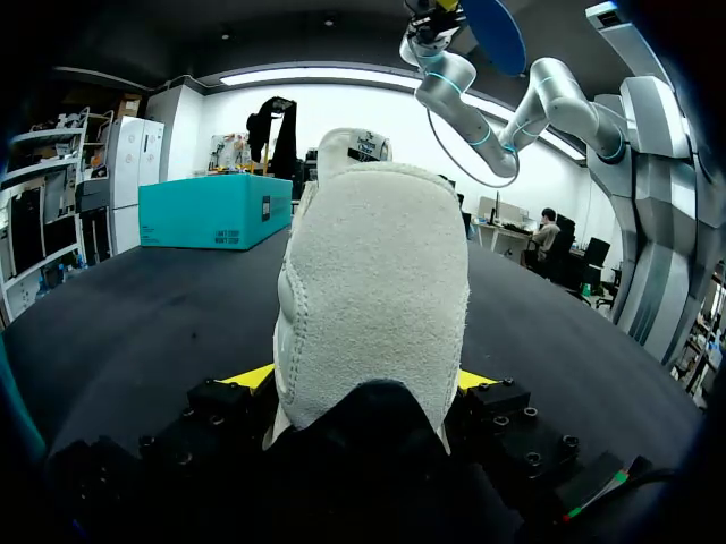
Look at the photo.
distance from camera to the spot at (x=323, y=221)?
Roughly 0.072m.
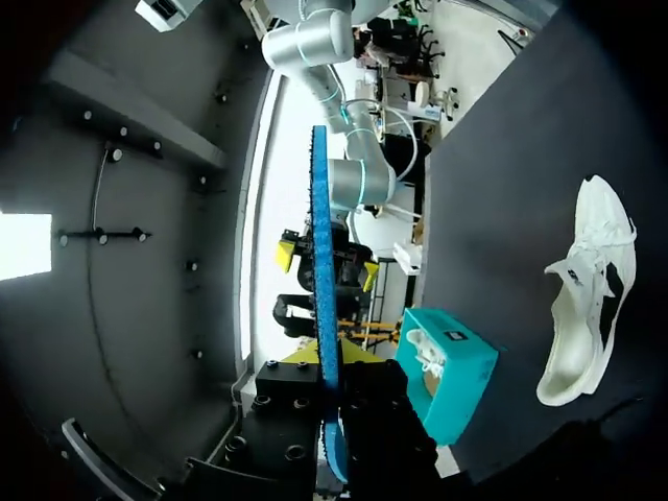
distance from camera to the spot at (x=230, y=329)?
Roughly 3.059m.
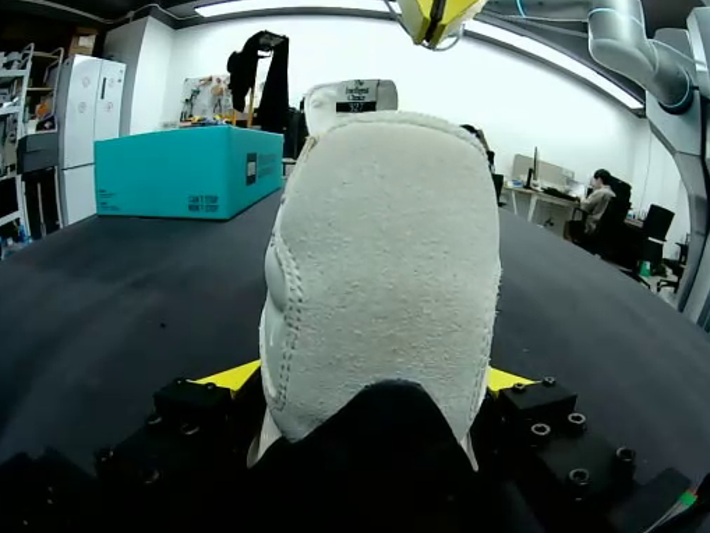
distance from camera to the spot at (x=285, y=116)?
Roughly 2.125m.
